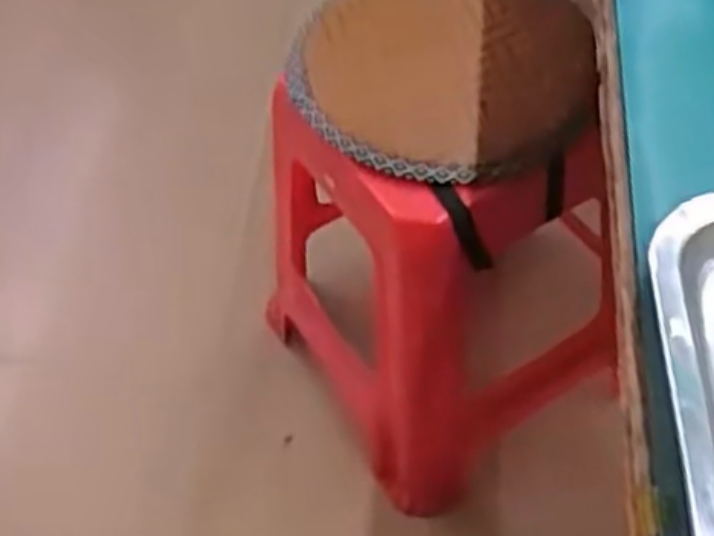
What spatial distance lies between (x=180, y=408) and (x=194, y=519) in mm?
203

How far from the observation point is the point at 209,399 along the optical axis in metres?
1.48

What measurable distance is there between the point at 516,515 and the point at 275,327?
1.292ft

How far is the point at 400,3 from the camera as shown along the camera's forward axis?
3.122 ft

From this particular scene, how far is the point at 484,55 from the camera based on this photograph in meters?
0.94

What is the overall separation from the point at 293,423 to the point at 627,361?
0.87m

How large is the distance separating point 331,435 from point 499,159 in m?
0.44

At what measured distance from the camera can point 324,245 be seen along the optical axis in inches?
50.33

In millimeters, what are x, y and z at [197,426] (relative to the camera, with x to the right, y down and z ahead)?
(-229, 228, 1496)

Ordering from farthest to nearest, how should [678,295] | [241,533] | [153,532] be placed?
[153,532]
[241,533]
[678,295]

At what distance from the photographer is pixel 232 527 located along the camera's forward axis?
4.414 feet

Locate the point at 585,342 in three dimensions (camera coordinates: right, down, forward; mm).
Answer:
(232, 76, 1037)

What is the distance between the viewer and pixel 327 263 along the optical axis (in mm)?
1291

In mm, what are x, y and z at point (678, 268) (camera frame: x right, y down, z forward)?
(134, 0, 423)

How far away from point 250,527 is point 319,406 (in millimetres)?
203

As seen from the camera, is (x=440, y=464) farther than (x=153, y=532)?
No

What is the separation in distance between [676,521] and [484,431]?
71.4 cm

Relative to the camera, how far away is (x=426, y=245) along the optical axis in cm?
88.4

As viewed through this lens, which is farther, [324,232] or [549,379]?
[324,232]

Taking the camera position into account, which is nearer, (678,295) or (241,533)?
(678,295)

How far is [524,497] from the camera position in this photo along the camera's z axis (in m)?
1.10

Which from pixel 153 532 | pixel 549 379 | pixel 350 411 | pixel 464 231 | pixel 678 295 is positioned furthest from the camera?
pixel 153 532

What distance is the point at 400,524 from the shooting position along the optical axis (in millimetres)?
1132
